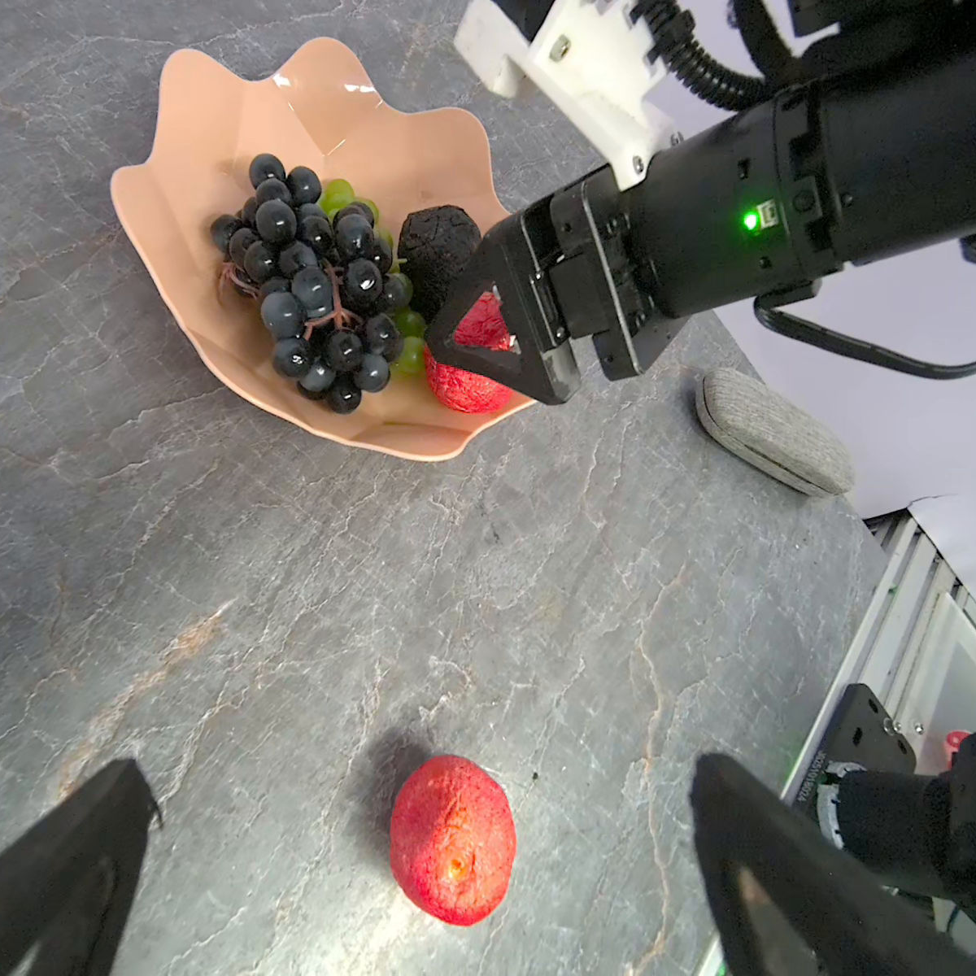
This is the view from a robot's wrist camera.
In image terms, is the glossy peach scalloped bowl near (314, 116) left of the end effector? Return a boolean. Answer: true
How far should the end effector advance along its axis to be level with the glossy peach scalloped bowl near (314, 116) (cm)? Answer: ~33.9 centimeters
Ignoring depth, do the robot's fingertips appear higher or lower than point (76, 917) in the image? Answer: higher
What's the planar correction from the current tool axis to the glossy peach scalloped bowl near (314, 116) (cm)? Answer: left 5.2 centimeters, up 12.4 centimeters
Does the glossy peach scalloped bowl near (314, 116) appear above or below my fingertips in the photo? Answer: above
